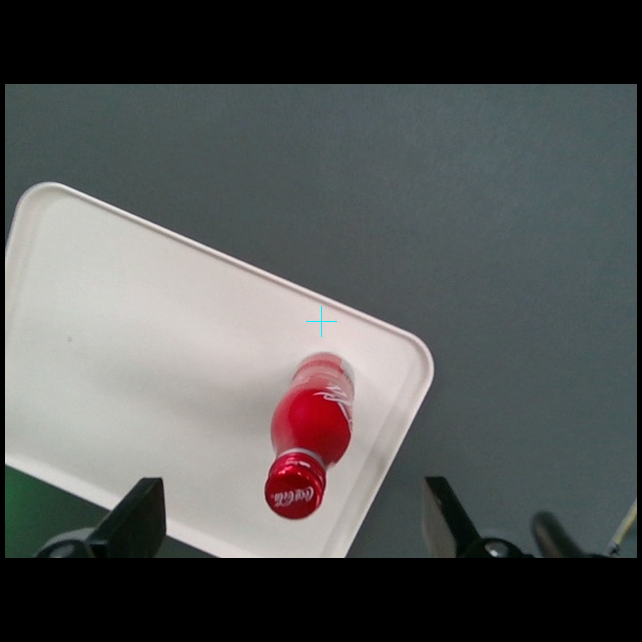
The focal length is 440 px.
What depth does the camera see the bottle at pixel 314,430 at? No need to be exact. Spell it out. Two hundred five millimetres.
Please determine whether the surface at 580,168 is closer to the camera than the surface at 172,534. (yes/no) Yes.
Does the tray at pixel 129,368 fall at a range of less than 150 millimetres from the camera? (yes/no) No.
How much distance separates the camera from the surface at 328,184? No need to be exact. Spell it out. Three hundred forty-one millimetres.
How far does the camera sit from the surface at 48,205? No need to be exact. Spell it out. Three hundred fifty-three millimetres.
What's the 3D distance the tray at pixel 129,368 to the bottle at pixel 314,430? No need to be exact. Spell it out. Two hundred twenty-six millimetres.
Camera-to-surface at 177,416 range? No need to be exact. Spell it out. Three hundred sixty-nine millimetres.
